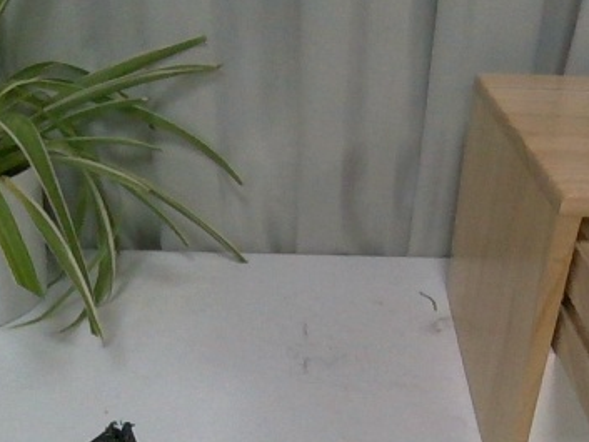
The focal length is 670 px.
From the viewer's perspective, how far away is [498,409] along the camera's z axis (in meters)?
0.42

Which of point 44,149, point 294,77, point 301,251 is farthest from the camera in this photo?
point 301,251

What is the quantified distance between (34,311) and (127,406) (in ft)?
0.52

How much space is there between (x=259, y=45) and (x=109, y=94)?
14.2 centimetres

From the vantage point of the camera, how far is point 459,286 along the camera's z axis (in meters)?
0.57

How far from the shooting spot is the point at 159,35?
0.61 m

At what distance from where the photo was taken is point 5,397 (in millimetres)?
502

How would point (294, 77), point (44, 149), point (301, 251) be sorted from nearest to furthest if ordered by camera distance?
point (44, 149), point (294, 77), point (301, 251)

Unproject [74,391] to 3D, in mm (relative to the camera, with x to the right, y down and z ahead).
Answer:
(-169, 131, 510)

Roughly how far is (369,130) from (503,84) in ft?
0.46

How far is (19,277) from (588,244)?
375 mm

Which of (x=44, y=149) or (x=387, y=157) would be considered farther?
(x=387, y=157)

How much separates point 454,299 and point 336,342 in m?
0.11

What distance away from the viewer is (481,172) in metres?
0.51

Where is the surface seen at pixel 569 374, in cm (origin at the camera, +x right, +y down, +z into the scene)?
(14.3, 7.9, 33.2)

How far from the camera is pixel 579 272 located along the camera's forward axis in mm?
328

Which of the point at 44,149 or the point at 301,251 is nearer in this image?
the point at 44,149

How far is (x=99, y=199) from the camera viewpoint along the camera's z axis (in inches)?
23.89

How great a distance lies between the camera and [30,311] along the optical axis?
598 millimetres

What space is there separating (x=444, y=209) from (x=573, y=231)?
1.081ft

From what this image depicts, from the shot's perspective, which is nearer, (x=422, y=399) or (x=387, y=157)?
(x=422, y=399)

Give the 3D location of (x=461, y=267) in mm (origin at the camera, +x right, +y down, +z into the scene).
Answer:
(144, 40, 567)

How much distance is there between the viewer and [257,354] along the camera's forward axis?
55.4cm
